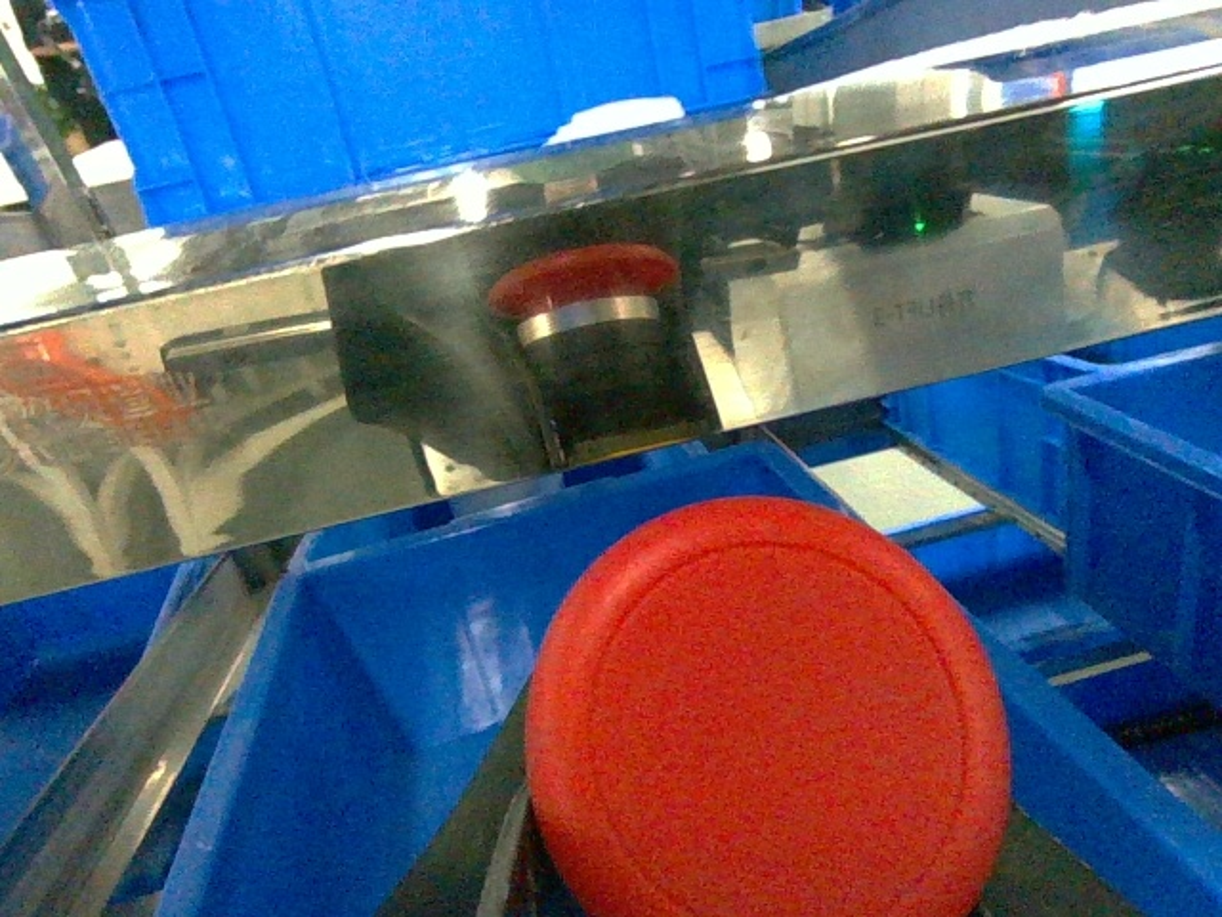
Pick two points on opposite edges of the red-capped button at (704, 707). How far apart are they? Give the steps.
Actual size ~ 4.0 cm
Edge pixels: (529, 707), (1001, 707)
Size in the image = 1001 - 529 = 472 px
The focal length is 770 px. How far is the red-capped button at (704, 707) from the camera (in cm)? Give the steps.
Distance from the camera = focal length * actual size / size in the image = 770 * 4.0 / 472 = 6.5 cm
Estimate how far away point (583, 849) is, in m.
0.061
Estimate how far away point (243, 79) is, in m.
0.433
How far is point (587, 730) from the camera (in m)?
0.063
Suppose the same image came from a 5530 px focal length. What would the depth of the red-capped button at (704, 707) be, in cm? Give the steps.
Distance from the camera = focal length * actual size / size in the image = 5530 * 4.0 / 472 = 46.9 cm
